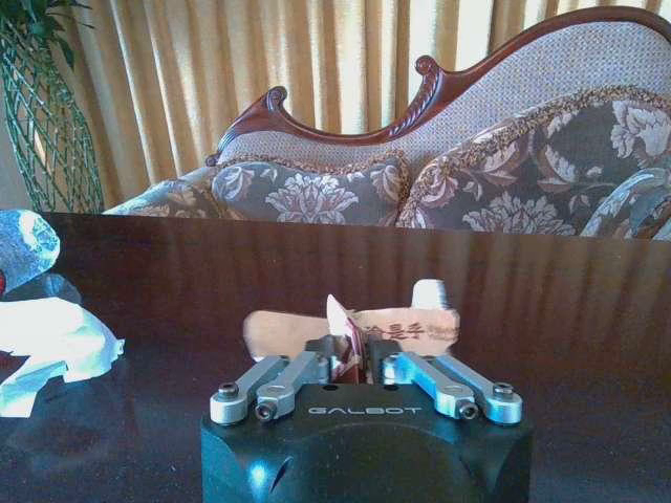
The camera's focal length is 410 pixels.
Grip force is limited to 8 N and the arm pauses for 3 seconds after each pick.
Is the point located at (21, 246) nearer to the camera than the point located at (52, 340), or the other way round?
The point located at (52, 340).
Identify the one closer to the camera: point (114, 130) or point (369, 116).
Point (369, 116).
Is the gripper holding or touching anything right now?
A crumpled piece of wrapper or paper
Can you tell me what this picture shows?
A robot gripper is working over a dark, shiny table with some litter on it, with an ornate floral sofa and golden curtains behind.
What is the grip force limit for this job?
The grip force limit is 8 N.
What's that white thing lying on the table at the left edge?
A crumpled tissue
